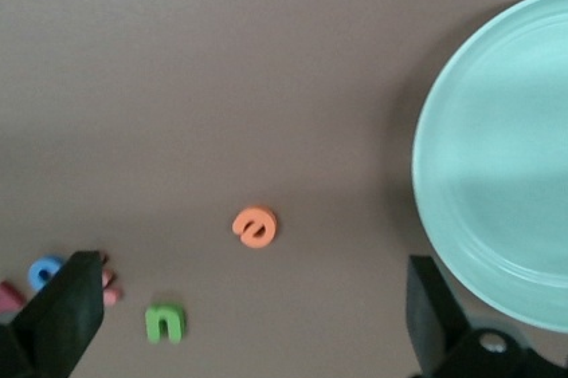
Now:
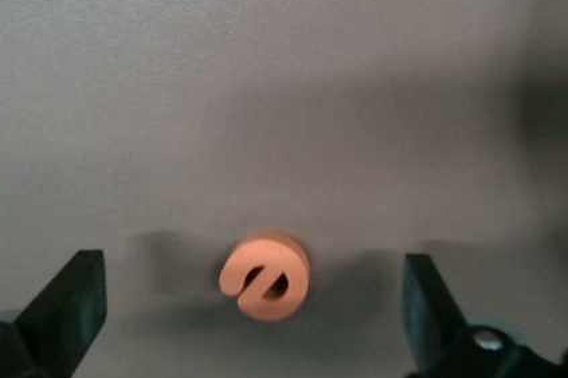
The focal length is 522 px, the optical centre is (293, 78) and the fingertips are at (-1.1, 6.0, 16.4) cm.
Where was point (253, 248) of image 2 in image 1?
[248, 212]
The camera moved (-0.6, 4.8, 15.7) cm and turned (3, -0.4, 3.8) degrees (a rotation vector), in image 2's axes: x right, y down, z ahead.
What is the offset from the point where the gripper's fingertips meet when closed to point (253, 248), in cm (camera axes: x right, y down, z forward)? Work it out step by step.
Match in image 1: (248, 212)
Lens distortion: small
Without the rotation = (248, 212) rotated by (-3, 0.4, -3.8) degrees = (261, 244)
Disparity in x = 261 - 253 = 8 px, too small to triangulate
Depth ≈ 15.9 cm
Right of the camera = (x - centre x) × depth / focal length = (253 - 293) × 15.9 / 522 = -1.2 cm
Down from the camera = (y - centre y) × depth / focal length = (248 - 78) × 15.9 / 522 = 5.2 cm
Offset = (right, down, depth) - fingertips = (-1.2, 5.2, 15.9) - (-1.1, 6.0, 16.4) = (-0.1, -0.8, -0.5) cm
Is that point where the fingertips would close? yes
